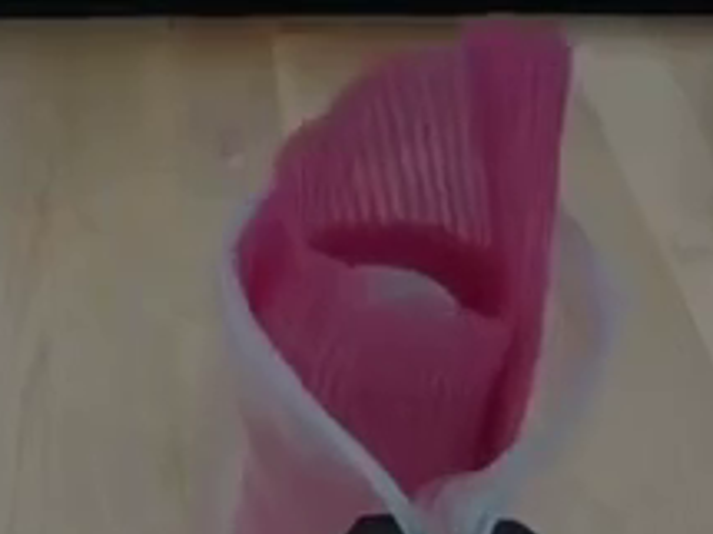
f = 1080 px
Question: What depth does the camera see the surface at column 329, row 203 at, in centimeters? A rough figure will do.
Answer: 16 cm

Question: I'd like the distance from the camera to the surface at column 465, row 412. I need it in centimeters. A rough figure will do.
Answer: 14 cm

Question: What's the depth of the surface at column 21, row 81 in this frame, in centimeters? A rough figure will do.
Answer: 43 cm

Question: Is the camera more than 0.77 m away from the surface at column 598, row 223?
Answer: no

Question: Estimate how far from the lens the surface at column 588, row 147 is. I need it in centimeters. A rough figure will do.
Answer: 44 cm

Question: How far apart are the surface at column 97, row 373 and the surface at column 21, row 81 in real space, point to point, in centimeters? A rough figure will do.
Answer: 16 cm

